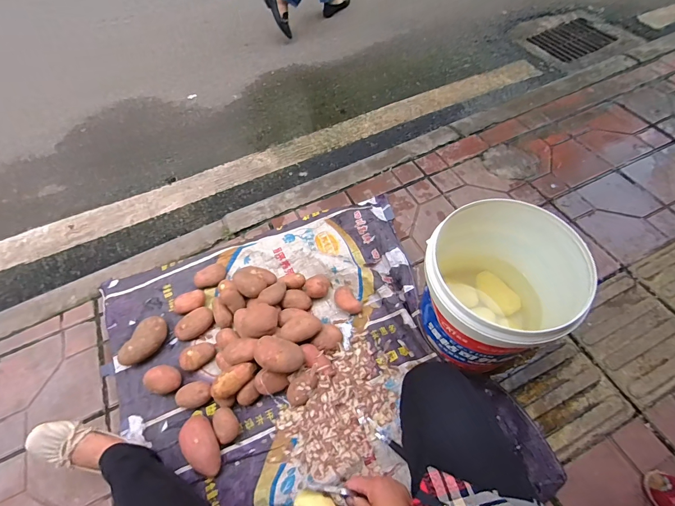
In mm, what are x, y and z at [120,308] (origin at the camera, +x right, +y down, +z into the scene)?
(-664, 171, 1067)

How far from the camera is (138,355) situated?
3.138 ft

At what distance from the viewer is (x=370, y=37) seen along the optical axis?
193.8 centimetres

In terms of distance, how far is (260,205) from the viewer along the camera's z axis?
127.5cm

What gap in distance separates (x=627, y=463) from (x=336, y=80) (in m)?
1.770

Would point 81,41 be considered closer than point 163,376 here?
No

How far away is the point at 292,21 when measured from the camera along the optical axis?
187.4 cm

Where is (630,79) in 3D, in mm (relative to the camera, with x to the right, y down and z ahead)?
(1305, -774, 1553)

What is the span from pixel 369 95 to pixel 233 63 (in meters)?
0.742

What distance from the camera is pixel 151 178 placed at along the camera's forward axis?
1.459 m

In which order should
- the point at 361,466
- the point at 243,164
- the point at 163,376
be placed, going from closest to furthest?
the point at 361,466
the point at 163,376
the point at 243,164

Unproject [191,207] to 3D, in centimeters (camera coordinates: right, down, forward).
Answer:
(-57.3, -17.9, 136.6)

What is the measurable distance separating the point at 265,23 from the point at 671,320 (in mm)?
2240

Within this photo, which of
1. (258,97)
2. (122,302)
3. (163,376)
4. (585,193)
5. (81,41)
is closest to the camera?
(163,376)

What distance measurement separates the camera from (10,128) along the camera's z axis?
1.624 metres

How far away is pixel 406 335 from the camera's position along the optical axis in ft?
3.158

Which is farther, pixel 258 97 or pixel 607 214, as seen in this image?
pixel 258 97

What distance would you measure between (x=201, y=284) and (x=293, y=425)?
50.3 cm

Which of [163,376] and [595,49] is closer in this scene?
[163,376]

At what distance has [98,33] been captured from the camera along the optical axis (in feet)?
6.868

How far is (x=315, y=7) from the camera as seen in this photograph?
1.946m

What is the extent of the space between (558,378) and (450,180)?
720mm

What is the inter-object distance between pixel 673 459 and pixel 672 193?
879 mm
